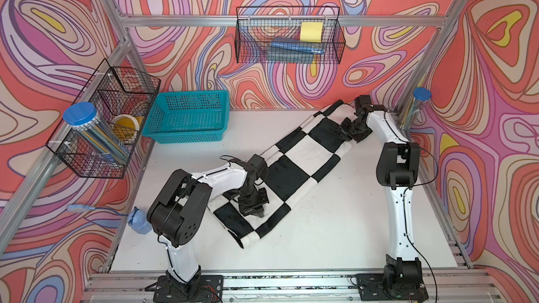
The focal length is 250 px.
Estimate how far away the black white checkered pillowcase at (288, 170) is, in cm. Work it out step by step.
Actual size ≈ 23.0 cm
Edge pixels: (271, 148), (305, 191)
Size in the image = √((305 - 271)² + (191 - 148)²) = 55 px
Depth = focal length · actual size / size in the image = 250 · 23.0 / 55 = 104.5 cm
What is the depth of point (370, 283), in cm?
74.6
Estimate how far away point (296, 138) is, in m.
1.101
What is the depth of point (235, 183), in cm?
65.1
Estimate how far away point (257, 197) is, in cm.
80.4
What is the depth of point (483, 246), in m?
0.787
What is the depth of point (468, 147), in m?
0.836
